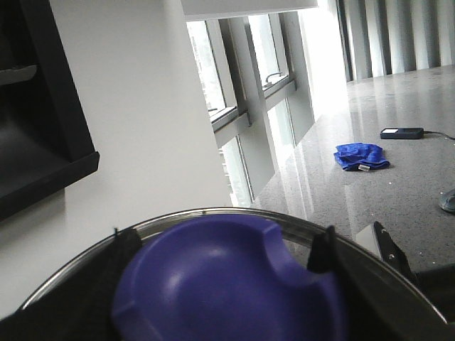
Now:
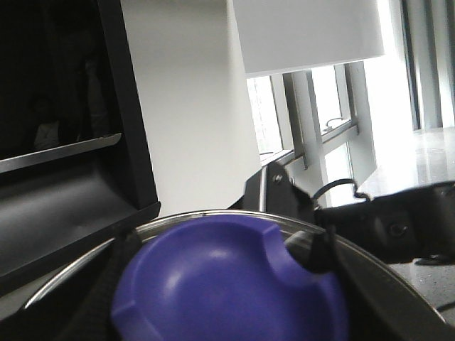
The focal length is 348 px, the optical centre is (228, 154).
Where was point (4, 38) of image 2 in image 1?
out of view
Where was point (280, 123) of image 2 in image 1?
[221, 78]
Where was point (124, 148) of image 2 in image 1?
[42, 85]
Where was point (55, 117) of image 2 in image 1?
out of view
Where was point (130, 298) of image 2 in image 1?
on the gripper
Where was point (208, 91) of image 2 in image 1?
[143, 28]
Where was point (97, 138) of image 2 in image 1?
[3, 70]
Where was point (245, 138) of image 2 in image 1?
[189, 84]
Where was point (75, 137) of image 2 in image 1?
out of view
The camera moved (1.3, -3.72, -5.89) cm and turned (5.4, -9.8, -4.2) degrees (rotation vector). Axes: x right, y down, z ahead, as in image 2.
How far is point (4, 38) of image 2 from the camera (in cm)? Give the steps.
In image 1: out of view, so can't triangulate
Estimated depth ~ 37.2 cm
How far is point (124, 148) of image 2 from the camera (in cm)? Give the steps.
In image 1: (42, 85)
Lens distortion: small
With the camera's turn undone = (42, 85) rotated by (-5.4, 9.8, 4.2) degrees = (119, 112)
Parallax in y = 112 - 148 = -36 px
Pixels from centre = 112 - 154 = -42 px
Depth = (focal length * move down - pixels from centre * move ahead) / parallax = (348 * (-3.72) - (-42) * (-5.89)) / (-36) = (-1294.56 - 247.38) / (-36) = -1541.94 / (-36) = 42.8 cm
